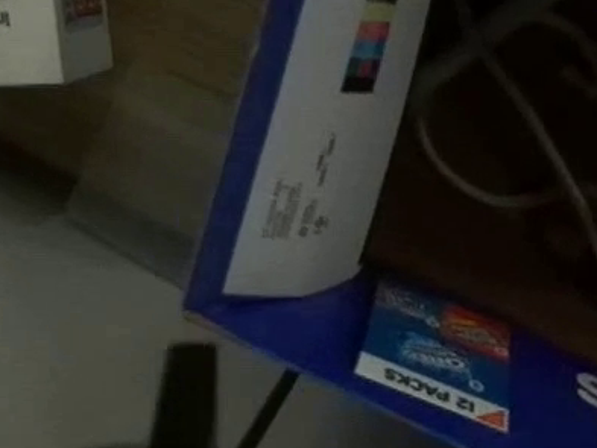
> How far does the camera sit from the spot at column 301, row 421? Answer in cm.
50.3cm
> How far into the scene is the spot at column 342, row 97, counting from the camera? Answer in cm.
32.7cm
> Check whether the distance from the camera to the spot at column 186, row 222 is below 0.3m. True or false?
false
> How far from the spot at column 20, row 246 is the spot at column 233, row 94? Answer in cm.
12.6cm
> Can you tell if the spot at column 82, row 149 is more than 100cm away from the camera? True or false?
false
